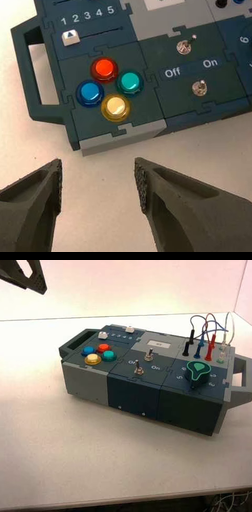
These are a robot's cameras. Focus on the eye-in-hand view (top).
What's the distance to the yellow button at (115, 107) from the camera position? [cm]
I'd say 30.5 centimetres.

What's the distance to the point at (222, 41) from the camera position? [cm]
I'd say 34.9 centimetres.

What's the distance to the point at (186, 159) from the camera position? [cm]
I'd say 40.3 centimetres.

What's the distance to the point at (61, 142) from the camera position? [cm]
I'd say 38.4 centimetres.

What's the distance to the point at (217, 236) from the camera position? [cm]
I'd say 7.6 centimetres.

